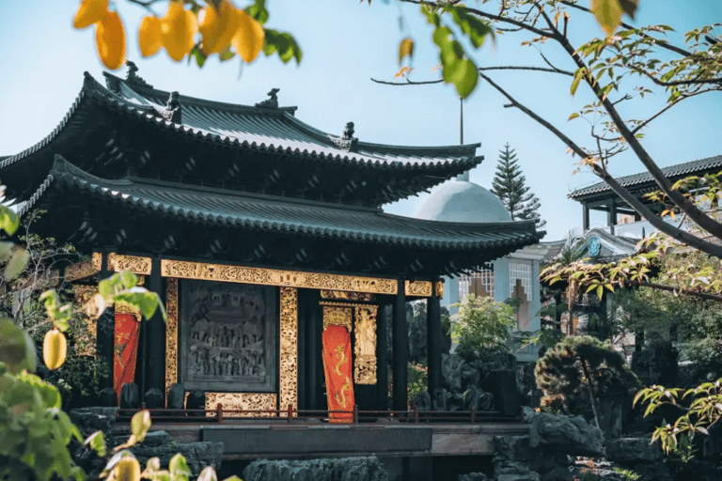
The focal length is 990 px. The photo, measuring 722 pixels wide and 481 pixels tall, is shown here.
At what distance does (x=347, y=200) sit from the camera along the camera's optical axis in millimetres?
20391

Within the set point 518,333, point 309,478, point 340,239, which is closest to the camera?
point 309,478

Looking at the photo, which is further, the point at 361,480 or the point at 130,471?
the point at 361,480

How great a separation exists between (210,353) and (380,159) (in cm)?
523

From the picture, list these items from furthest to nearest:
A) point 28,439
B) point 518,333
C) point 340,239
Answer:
point 518,333 → point 340,239 → point 28,439

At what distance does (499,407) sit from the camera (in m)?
19.5

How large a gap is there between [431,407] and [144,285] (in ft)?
19.4

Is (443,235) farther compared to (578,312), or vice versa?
(578,312)

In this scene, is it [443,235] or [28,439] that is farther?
[443,235]

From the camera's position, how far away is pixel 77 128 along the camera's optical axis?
17859mm

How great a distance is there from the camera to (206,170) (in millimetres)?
18594

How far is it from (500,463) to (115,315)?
294 inches

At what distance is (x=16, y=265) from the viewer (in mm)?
2539

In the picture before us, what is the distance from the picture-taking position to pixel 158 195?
17.3m

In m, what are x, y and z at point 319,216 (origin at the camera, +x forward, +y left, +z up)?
(19.23, 0.81, 0.46)

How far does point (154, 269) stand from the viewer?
16.7 metres

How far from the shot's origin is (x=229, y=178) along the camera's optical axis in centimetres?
1881

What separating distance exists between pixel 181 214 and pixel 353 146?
5360 millimetres

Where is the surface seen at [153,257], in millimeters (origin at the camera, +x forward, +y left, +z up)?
(16719, 3494, -293)

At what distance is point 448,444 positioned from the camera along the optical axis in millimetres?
17922

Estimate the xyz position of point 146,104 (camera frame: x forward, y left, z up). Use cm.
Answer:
(1905, 413, 261)

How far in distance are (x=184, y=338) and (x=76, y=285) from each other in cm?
228

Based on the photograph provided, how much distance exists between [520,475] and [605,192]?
25.1m
